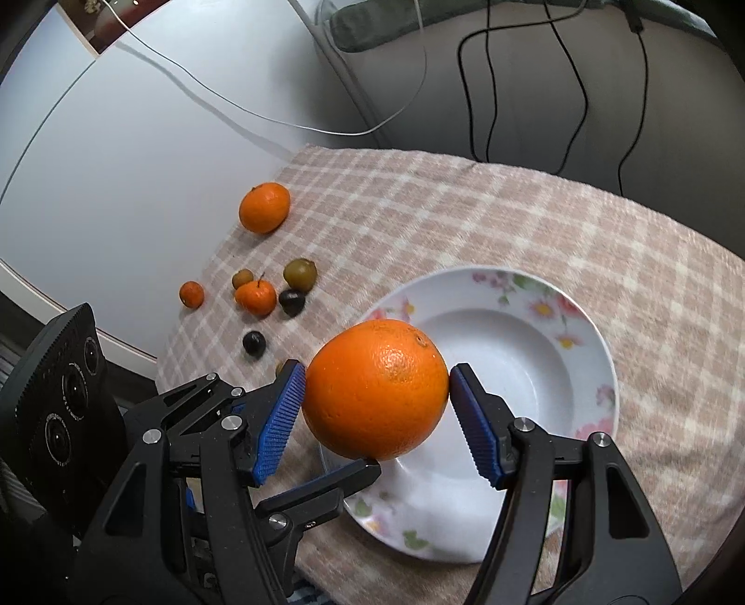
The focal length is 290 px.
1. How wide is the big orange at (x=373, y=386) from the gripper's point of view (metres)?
0.058 metres
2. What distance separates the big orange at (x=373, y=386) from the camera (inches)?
4.0 inches
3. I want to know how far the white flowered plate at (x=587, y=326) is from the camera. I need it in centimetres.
12.9 centimetres
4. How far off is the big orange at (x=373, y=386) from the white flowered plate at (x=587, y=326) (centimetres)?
12.5 centimetres
